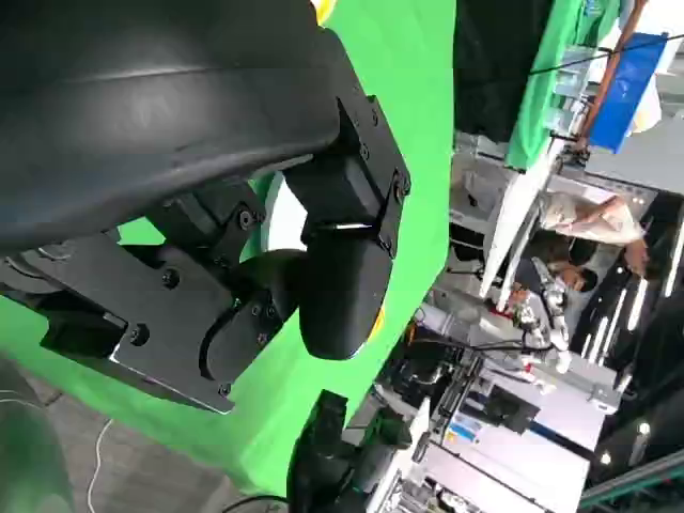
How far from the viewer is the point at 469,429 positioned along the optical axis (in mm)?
3071

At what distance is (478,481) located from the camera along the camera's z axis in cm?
295.5

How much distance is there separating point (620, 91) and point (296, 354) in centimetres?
92.1

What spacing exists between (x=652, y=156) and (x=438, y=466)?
2580 mm

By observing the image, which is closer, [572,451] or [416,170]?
[416,170]

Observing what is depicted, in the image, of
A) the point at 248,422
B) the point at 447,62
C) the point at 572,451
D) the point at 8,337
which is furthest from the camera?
the point at 572,451

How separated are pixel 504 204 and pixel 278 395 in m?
0.891

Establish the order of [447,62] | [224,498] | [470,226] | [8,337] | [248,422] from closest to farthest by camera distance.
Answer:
1. [8,337]
2. [248,422]
3. [447,62]
4. [470,226]
5. [224,498]

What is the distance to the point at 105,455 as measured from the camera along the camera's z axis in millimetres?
1151

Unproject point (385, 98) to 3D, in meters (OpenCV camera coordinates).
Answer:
(0.041, -0.177, 0.466)

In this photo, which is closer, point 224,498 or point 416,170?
point 416,170

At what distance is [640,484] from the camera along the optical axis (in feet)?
11.239

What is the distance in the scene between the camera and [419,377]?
2955mm

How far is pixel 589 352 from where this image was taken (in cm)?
371.7

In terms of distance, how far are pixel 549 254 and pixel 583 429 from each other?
128.0 cm

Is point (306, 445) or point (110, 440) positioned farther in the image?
point (110, 440)

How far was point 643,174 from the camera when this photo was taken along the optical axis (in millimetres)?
1206

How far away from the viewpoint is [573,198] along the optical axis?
2353 mm

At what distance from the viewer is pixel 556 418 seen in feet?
9.888

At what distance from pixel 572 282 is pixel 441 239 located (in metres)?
2.358

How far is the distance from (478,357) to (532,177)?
74.27 inches

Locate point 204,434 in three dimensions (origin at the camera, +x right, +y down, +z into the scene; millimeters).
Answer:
(-131, 163, 384)

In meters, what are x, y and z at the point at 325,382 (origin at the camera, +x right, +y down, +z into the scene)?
(-0.032, 0.178, 0.602)
